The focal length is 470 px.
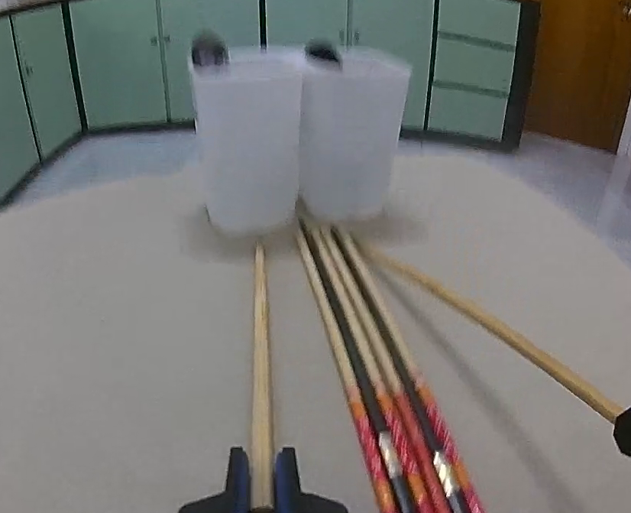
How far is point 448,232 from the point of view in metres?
0.356

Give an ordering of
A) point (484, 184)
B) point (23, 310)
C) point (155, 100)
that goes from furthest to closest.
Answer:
point (155, 100), point (484, 184), point (23, 310)

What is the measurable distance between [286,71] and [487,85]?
195.8 centimetres

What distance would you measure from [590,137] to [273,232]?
2917mm

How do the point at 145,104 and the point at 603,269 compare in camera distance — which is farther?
the point at 145,104

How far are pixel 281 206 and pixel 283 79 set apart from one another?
0.098 metres

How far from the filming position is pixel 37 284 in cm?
28.4

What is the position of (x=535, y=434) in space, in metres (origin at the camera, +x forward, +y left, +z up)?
(0.200, -0.111, -0.081)

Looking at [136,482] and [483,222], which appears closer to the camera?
[136,482]

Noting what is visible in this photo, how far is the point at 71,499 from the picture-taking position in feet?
0.519

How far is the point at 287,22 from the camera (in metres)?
1.865

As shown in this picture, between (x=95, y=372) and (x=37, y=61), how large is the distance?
2.012 meters

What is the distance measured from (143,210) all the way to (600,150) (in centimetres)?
297.5

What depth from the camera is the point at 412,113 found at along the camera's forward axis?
2055 millimetres

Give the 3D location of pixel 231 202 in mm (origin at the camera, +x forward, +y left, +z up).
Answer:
(328, 58, 39)

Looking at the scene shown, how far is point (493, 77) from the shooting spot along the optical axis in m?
1.912

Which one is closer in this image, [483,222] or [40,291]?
[40,291]

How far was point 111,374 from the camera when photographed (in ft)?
0.722

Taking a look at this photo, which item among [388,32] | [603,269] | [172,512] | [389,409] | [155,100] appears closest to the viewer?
[172,512]

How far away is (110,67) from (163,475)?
226.4 centimetres

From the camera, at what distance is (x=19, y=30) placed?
1.487 metres

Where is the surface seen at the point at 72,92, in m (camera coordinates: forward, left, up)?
(1.993, 1.145, 0.864)

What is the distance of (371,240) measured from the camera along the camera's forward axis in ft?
1.109
